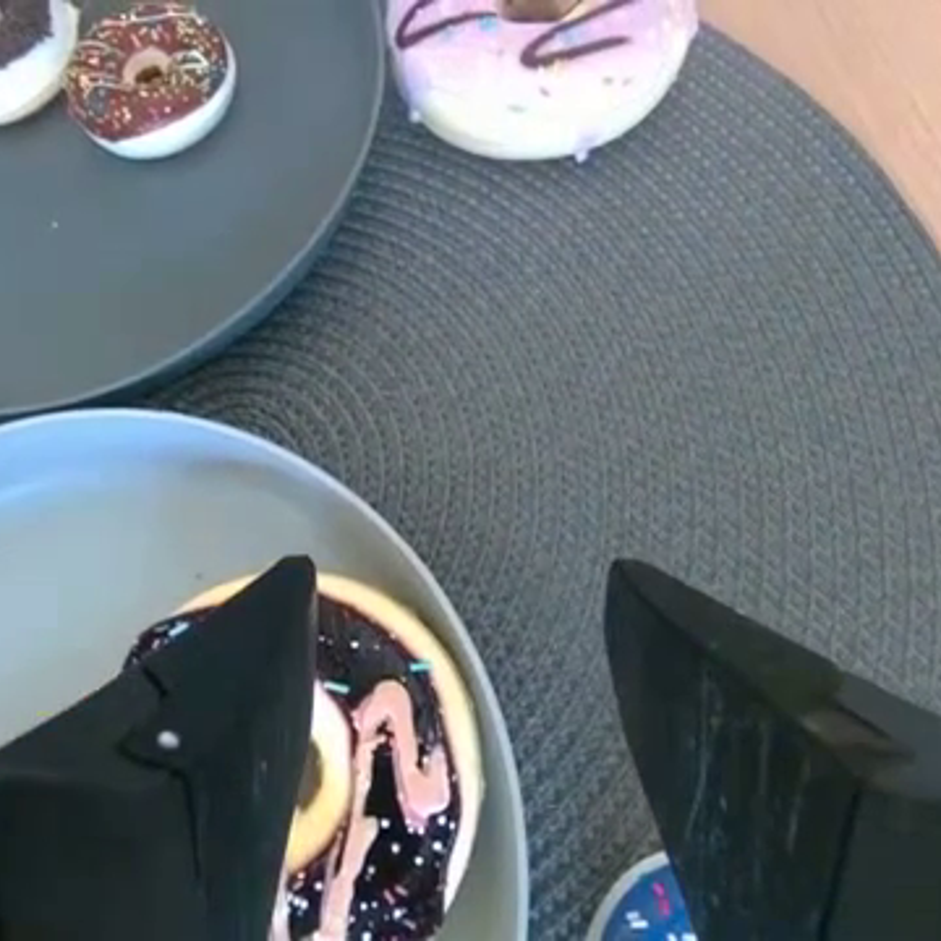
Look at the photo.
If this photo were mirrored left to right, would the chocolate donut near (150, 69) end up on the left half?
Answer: No
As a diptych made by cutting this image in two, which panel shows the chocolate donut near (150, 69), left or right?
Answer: Left
